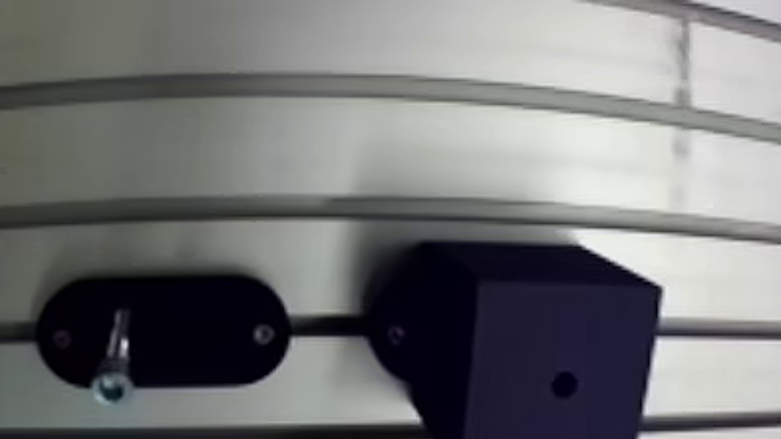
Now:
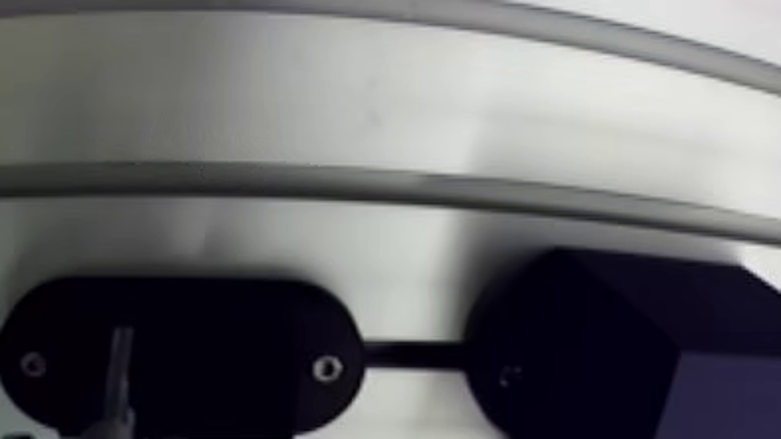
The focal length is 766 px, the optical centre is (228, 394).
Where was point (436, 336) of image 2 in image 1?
[342, 311]
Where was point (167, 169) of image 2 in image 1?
[151, 204]
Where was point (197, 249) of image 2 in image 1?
[172, 257]
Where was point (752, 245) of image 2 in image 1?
[588, 229]
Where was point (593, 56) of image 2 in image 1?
[436, 105]
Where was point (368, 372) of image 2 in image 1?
[293, 337]
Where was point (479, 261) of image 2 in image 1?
[368, 255]
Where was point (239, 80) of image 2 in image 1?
[194, 142]
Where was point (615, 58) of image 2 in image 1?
[453, 104]
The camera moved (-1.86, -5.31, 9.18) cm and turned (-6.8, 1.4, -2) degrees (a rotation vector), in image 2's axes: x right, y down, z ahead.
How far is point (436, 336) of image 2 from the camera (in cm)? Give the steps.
Match in image 1: (342, 311)
Lens distortion: small
Corrected for the turn = (342, 311) rotated by (6.8, -1.4, 2) degrees = (329, 222)
Shift in y = 222 - 336 = -114 px
Pixels from centre = 222 - 394 = -172 px
Depth = (focal length · move down - pixels from centre · move ahead) / shift = (766 · (-5.31) - (-172) · 9.18) / (-114) = (-4067.46 - (-1578.96)) / (-114) = -2488.5 / (-114) = 21.8 cm
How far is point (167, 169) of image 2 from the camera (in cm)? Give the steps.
Match in image 1: (151, 204)
Lens distortion: small
Corrected for the turn = (151, 204) rotated by (6.8, -1.4, 2) degrees = (137, 100)
Shift in y = 100 - 169 = -69 px
Pixels from centre = 100 - 394 = -294 px
Depth = (focal length · move down - pixels from centre · move ahead) / shift = (766 · (-5.31) - (-294) · 9.18) / (-69) = (-4067.46 - (-2698.92)) / (-69) = -1368.54 / (-69) = 19.8 cm
